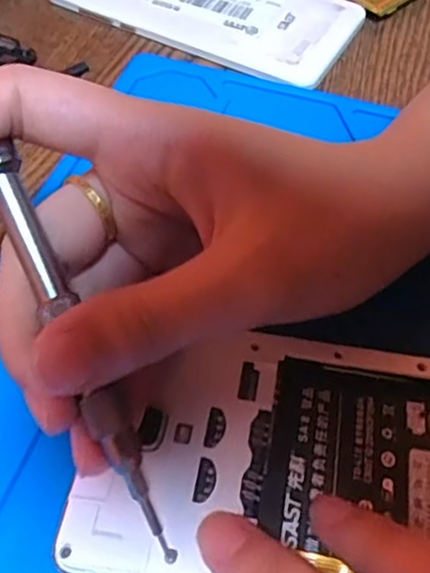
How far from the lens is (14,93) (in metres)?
0.15

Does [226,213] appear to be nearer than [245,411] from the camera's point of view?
Yes

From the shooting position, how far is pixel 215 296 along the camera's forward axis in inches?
5.80

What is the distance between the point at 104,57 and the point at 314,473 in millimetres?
202

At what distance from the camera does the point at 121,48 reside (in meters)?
0.29

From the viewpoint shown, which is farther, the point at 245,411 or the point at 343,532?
the point at 245,411

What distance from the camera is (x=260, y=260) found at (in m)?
0.15

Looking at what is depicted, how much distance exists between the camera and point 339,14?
29.7 cm

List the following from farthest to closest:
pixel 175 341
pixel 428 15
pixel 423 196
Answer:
1. pixel 428 15
2. pixel 423 196
3. pixel 175 341

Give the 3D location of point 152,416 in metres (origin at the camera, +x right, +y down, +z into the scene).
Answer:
(-0.016, 0.034, 0.178)

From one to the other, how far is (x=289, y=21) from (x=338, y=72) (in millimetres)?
36

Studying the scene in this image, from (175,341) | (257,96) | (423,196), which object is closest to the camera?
(175,341)

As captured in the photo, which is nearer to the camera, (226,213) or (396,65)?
(226,213)

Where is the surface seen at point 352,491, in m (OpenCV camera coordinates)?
(0.036, 0.052, 0.174)

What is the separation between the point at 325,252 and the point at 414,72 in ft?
0.56

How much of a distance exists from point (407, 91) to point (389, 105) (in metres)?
0.02

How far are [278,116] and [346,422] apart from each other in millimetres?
139

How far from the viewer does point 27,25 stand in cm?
29.9

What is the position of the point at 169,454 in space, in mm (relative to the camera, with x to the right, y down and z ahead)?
(-11, 42, 174)

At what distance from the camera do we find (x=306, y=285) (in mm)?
153

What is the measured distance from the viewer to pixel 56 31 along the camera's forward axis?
0.30m

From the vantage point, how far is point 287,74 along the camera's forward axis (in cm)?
27.2

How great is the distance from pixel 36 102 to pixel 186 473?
9.8cm
